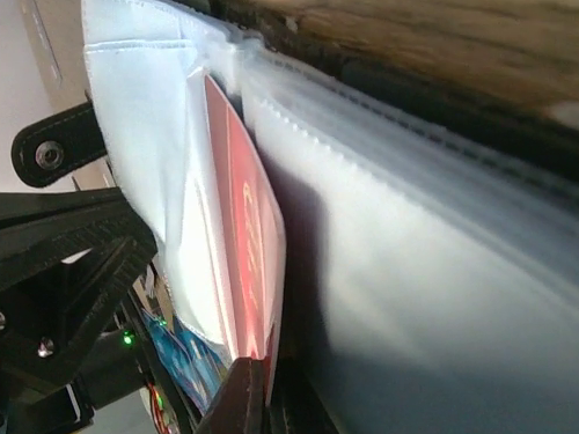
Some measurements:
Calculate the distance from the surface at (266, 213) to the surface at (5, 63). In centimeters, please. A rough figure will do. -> 58 centimetres
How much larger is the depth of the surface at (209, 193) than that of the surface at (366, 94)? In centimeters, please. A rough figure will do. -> 5 centimetres
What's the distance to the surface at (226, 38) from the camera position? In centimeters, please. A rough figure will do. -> 8 centimetres
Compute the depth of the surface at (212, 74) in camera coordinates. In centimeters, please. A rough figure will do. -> 9 centimetres
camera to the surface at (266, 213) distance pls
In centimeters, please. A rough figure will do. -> 8 centimetres
